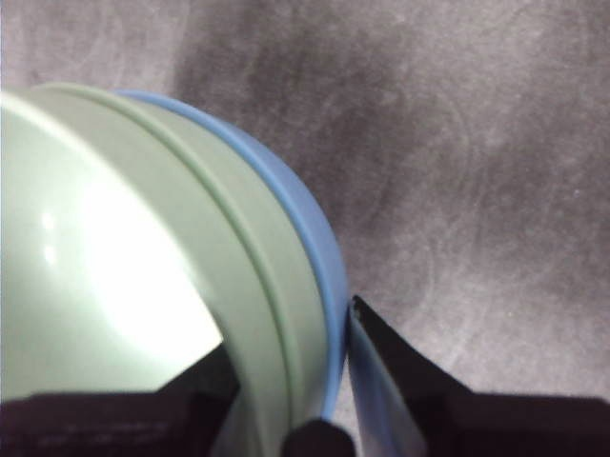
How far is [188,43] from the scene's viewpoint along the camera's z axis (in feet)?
0.589

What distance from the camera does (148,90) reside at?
189 millimetres

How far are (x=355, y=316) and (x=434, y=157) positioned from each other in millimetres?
67

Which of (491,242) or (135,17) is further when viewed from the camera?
(135,17)

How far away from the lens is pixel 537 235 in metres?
0.143

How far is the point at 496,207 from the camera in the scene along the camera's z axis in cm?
14.6

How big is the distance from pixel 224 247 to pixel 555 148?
11.2 centimetres

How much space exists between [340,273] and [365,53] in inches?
3.14

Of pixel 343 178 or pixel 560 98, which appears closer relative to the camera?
pixel 560 98

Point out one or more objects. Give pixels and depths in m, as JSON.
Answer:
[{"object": "blue bowl", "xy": [319, 237], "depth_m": 0.122}]

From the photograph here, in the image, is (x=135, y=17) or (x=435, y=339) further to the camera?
(x=135, y=17)

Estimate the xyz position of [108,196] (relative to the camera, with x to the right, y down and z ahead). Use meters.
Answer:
(-0.064, -0.010, 0.135)

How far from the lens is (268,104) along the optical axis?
170 mm

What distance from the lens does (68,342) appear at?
149 millimetres

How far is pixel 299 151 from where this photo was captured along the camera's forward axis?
168mm

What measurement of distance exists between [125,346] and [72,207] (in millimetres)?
51

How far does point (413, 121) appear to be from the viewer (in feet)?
0.497

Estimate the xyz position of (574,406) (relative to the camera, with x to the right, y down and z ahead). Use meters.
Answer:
(0.035, 0.024, 0.057)
